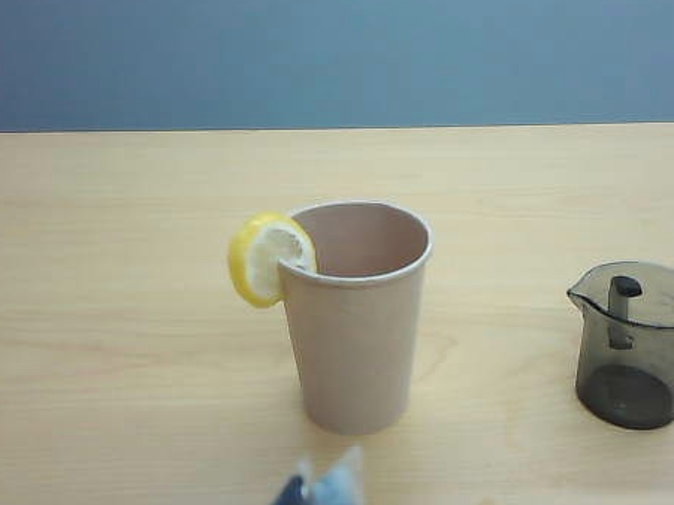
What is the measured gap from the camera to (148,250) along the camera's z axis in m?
0.49

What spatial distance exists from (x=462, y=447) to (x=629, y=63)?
50.8 centimetres

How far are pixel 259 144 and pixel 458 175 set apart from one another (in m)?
0.21

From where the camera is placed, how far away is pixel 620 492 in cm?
28.9

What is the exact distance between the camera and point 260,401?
0.35m

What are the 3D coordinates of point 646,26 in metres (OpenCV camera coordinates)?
(0.304, -0.223, 0.648)

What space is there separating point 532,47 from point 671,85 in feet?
0.50

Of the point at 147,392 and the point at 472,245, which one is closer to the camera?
the point at 147,392

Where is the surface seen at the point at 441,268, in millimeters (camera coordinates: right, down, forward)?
(71, 11, 458)

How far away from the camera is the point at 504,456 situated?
31.0cm

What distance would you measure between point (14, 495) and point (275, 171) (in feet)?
1.21

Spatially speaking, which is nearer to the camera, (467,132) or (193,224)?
(193,224)

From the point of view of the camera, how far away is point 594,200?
0.54 m

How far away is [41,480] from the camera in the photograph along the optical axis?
0.31 meters

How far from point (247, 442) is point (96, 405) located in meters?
0.08

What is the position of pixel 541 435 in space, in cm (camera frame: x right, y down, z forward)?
(9.7, 8.7, 32.0)

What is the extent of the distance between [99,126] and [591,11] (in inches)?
20.14

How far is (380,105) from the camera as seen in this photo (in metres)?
0.70

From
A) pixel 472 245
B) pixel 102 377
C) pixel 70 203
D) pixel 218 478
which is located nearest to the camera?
pixel 218 478

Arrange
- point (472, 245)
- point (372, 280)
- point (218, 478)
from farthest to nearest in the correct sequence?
1. point (472, 245)
2. point (218, 478)
3. point (372, 280)

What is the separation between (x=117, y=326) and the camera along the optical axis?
413mm

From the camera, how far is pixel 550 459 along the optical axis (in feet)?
1.00

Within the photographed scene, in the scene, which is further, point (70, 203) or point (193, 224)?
point (70, 203)
